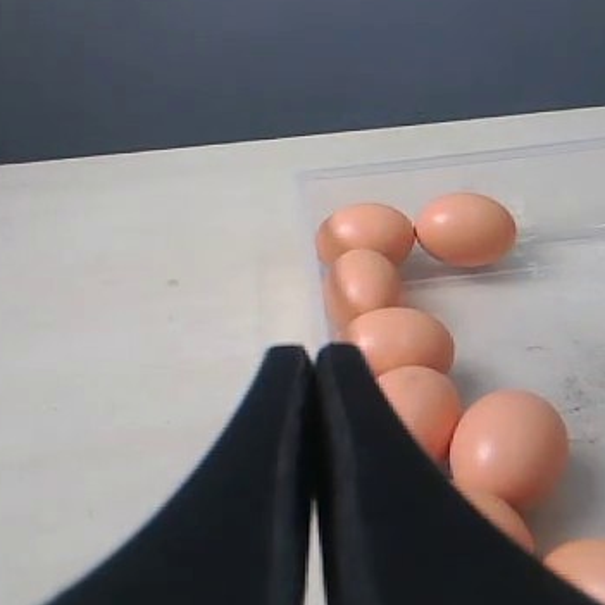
Tell me if the brown egg at (509, 447) would slide into a 2 centimetres opening without touching the sides. no
